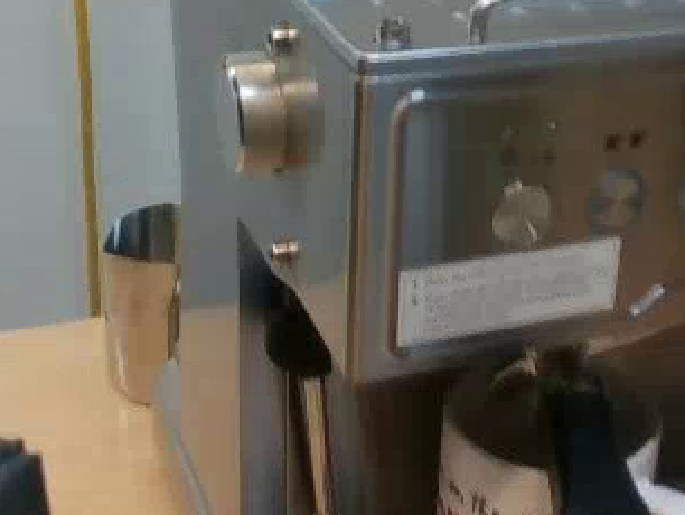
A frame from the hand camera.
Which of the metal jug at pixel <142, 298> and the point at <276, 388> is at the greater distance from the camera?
metal jug at pixel <142, 298>
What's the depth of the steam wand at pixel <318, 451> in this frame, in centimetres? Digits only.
51.0
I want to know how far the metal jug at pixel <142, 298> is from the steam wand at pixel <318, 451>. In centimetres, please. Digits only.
23.2
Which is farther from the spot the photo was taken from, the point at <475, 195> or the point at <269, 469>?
point at <269, 469>
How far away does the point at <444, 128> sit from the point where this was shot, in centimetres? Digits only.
34.9
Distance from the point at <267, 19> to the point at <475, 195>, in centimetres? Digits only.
9.4
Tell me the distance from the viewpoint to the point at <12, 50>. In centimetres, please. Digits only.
104.5
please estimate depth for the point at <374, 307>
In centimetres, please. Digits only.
37.3
